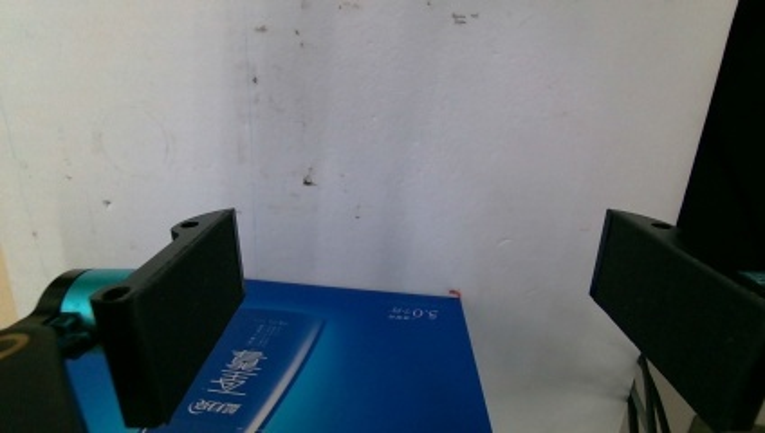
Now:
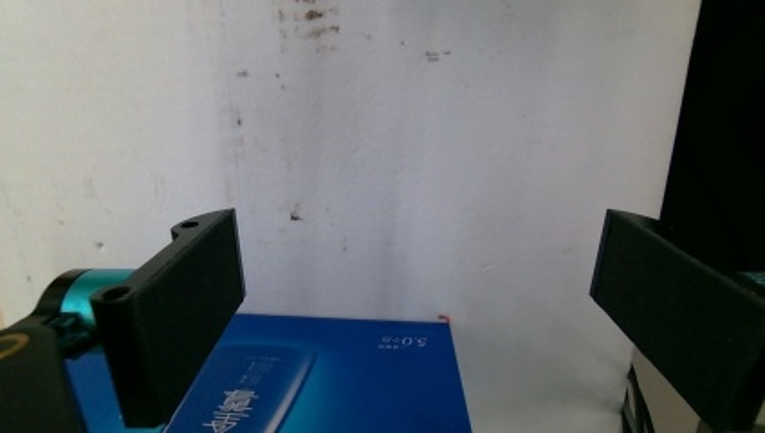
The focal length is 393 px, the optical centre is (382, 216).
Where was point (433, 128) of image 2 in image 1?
[456, 95]
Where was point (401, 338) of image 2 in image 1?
[412, 309]
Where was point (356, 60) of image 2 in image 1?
[379, 19]
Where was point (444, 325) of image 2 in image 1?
[455, 300]
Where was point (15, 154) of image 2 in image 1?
[23, 104]
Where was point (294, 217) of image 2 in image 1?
[308, 182]
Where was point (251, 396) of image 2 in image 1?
[259, 356]
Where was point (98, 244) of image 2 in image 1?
[105, 202]
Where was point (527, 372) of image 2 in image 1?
[536, 352]
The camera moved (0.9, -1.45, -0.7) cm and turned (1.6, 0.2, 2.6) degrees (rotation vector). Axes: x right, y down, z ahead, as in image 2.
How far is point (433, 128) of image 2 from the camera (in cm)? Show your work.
In image 1: (456, 95)
Lens distortion: small
Without the rotation = (456, 95) rotated by (-1.6, -0.2, -2.6) degrees = (449, 104)
Disparity in y = 104 − 128 = -24 px
Pixels from centre = 104 − 216 = -112 px
Depth = (focal length × move down − pixels from centre × move ahead) ÷ disparity = (393 × (-1.45) − (-112) × (-0.7)) ÷ (-24) = (-569.85 − 78.4) ÷ (-24) = -648.25 ÷ (-24) = 27.0 cm
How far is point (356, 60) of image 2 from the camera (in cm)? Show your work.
In image 1: (379, 19)
Lens distortion: small
Without the rotation = (379, 19) rotated by (-1.6, -0.2, -2.6) degrees = (369, 33)
Disparity in y = 33 − 60 = -27 px
Pixels from centre = 33 − 216 = -183 px
Depth = (focal length × move down − pixels from centre × move ahead) ÷ disparity = (393 × (-1.45) − (-183) × (-0.7)) ÷ (-27) = (-569.85 − 128.1) ÷ (-27) = -697.95 ÷ (-27) = 25.9 cm
